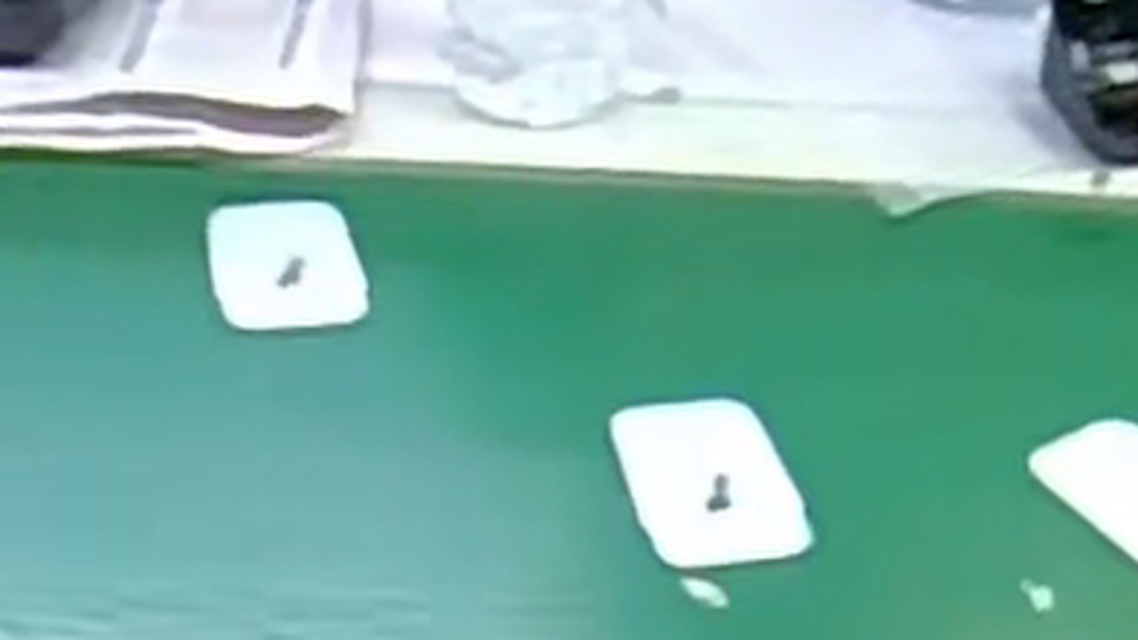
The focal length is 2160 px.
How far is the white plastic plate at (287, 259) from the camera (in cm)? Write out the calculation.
Edges: (207, 271), (366, 271)
Physical size ≈ 5.1 cm
Size in pixels = 366 - 207 = 159 px
Depth = focal length * physical size / size in pixels = 2160 * 5.1 / 159 = 69.3 cm
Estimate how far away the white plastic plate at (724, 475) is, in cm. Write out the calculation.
Edges: (610, 419), (811, 547)
Physical size ≈ 6.9 cm
Size in pixels = sqrt((811 - 610)^2 + (547 - 419)^2) = 238 px
Depth = focal length * physical size / size in pixels = 2160 * 6.9 / 238 = 62.6 cm
